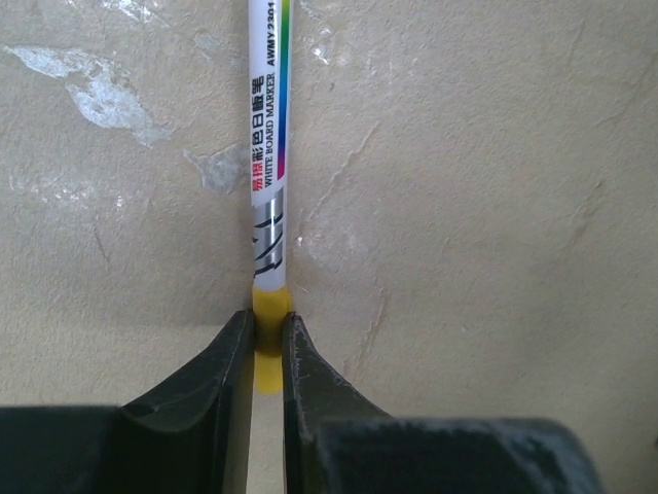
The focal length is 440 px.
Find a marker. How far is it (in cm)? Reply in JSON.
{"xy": [271, 257], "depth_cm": 13.4}
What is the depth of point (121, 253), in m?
0.137
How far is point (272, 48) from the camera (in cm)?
11.1
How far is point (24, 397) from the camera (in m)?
0.156
